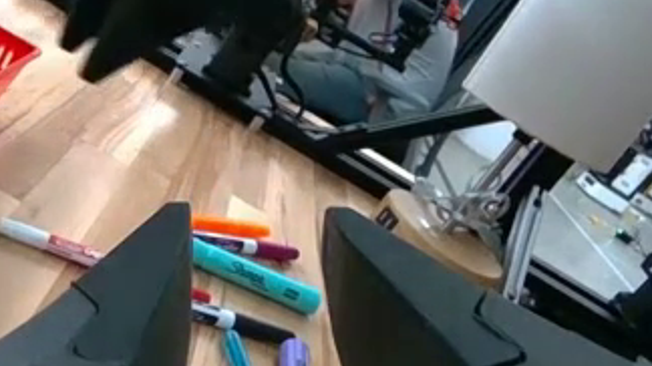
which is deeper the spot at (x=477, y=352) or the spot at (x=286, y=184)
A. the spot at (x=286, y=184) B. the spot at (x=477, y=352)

A. the spot at (x=286, y=184)

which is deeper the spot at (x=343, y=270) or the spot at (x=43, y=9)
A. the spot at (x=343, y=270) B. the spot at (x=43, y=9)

B. the spot at (x=43, y=9)

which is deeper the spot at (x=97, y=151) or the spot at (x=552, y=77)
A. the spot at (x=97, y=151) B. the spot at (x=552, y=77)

B. the spot at (x=552, y=77)

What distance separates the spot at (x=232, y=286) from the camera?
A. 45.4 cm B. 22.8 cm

A. 45.4 cm

